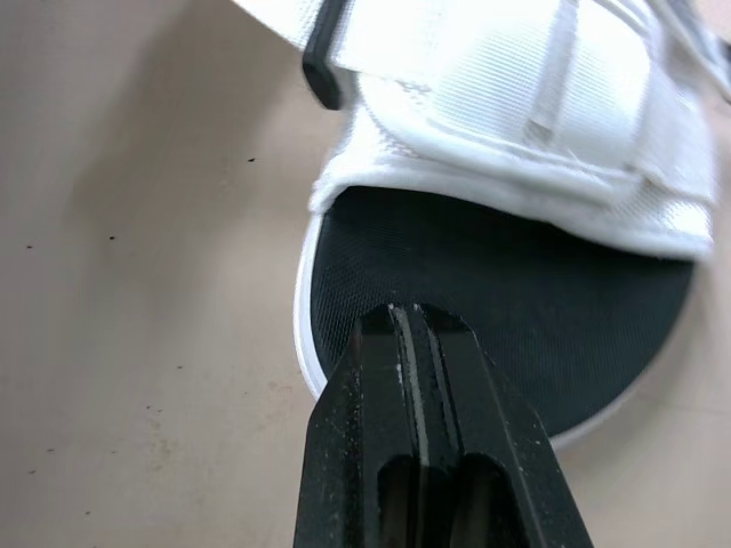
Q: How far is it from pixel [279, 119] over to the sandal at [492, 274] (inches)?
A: ~3.5 in
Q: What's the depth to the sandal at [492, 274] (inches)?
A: ~4.3 in
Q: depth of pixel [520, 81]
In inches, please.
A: ~3.5 in
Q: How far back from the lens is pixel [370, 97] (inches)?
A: ~3.5 in
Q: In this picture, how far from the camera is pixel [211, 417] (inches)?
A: ~4.3 in
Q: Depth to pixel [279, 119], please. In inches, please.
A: ~5.8 in
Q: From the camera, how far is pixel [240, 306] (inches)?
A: ~4.7 in
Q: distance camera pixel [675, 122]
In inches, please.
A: ~4.3 in
